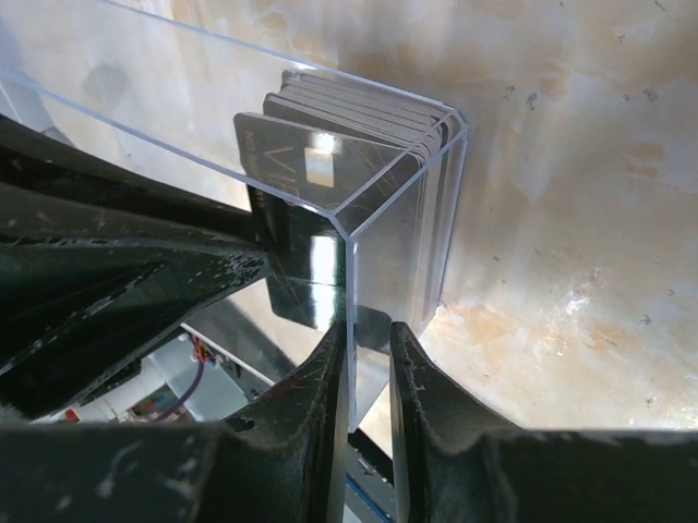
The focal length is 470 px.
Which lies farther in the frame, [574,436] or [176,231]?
[176,231]

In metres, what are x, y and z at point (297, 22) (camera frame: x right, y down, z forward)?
(-0.018, -0.084, 0.168)

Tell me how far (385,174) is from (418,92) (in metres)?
0.039

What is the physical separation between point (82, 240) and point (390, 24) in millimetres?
102

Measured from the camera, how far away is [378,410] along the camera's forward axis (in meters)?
0.290

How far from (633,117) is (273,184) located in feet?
0.305

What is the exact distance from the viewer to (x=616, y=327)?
0.131m

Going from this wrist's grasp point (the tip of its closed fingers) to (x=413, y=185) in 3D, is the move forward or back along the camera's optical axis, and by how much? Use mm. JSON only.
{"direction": "back", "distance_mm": 23}

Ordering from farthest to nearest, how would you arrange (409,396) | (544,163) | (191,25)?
(191,25) > (544,163) > (409,396)

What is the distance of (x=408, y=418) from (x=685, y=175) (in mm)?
81

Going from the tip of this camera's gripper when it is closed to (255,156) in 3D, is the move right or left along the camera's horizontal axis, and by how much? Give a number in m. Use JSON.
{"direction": "left", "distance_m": 0.034}

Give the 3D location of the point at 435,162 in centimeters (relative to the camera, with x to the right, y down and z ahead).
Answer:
(2.4, -2.8, 13.1)

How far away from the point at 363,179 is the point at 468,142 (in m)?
0.038

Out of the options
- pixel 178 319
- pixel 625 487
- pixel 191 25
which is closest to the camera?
pixel 625 487

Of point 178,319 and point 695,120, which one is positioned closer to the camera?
point 695,120

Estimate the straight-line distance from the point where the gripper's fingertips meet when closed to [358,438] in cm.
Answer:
22.9

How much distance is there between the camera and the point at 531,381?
0.171 meters

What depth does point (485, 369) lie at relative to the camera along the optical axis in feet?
0.618

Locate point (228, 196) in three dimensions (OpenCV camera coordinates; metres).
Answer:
(-0.071, -0.039, 0.288)

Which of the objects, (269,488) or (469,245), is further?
(469,245)

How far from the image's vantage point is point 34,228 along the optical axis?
0.106 m

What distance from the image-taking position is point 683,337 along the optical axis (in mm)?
117

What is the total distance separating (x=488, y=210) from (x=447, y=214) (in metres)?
0.013

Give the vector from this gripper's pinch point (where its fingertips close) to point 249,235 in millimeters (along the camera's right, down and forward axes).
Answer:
(-40, -30, 11)

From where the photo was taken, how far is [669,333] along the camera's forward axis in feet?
0.392

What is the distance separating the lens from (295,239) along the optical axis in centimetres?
14.3

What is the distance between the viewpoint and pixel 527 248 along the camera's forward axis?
142 mm
